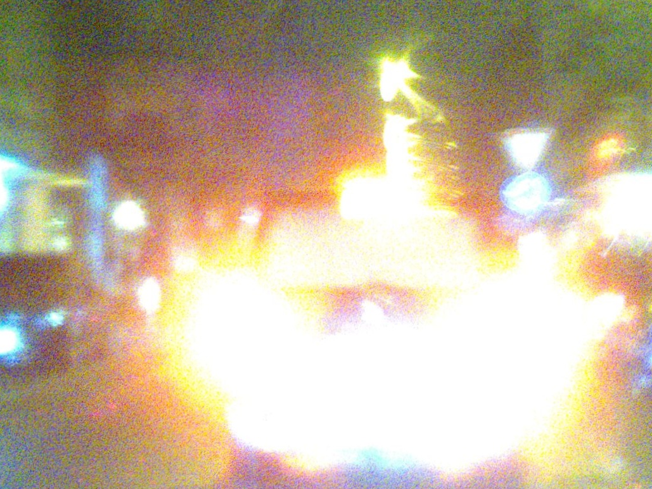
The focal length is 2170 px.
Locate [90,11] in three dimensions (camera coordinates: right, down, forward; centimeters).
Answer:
(-769, -757, 7164)

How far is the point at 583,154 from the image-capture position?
37335mm

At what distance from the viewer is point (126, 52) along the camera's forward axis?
235 feet

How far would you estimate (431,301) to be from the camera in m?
13.0

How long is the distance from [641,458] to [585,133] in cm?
2151

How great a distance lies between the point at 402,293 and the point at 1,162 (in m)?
26.5

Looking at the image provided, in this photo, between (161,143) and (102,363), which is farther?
(161,143)

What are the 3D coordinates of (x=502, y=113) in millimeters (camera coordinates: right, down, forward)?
(3050, -2256, 37489)

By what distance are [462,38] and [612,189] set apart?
3648mm

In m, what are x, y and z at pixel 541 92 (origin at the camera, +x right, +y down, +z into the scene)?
(3.71, -2.61, 37.39)

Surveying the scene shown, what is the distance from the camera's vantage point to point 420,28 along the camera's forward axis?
37434 mm

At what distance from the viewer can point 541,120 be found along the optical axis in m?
37.4

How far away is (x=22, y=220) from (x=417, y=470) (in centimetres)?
3266

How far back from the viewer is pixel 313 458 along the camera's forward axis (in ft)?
42.4

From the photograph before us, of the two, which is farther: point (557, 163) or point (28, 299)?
point (557, 163)

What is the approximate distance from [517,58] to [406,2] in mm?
2138

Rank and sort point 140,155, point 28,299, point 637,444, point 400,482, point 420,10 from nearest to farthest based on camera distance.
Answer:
point 400,482 < point 637,444 < point 28,299 < point 420,10 < point 140,155

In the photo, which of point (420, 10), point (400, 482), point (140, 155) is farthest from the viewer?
point (140, 155)

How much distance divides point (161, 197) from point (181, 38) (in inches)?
208

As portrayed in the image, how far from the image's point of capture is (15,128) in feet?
144

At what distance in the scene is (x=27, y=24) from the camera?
147 ft

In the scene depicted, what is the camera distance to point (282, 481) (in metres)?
13.0
